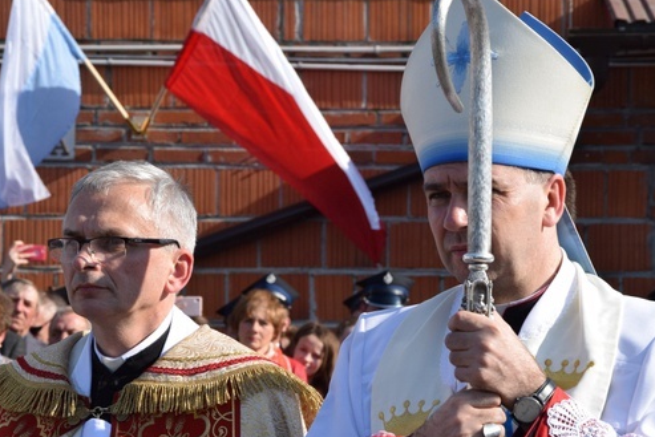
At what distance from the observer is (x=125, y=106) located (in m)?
9.22

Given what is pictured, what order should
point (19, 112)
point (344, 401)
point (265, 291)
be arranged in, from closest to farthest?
point (344, 401), point (265, 291), point (19, 112)

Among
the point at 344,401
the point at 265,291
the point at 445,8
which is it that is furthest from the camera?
the point at 265,291

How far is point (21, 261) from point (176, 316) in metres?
5.22

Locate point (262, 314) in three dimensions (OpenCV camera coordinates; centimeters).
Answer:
(-31, 45, 699)

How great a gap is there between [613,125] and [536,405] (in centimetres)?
678

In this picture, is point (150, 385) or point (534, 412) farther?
point (150, 385)

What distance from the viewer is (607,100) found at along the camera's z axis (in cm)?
931

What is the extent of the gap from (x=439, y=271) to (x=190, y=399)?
5.74 meters

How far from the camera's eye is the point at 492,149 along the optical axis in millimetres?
2902

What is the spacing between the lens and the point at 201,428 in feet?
11.7

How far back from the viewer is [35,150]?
846 cm

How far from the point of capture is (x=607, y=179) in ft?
30.3

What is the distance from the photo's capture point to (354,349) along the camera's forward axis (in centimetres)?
328

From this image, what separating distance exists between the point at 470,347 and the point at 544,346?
0.43 metres

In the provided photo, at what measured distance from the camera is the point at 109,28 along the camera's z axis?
30.3 feet

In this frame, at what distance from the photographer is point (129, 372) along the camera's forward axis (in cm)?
364

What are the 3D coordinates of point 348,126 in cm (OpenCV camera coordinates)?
(13, -57, 927)

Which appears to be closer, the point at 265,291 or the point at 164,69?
the point at 265,291

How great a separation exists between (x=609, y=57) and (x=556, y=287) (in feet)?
19.7

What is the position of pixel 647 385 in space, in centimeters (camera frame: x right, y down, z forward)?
(62, 32, 289)

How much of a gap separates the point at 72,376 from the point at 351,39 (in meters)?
5.78

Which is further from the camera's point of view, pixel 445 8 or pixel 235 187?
pixel 235 187
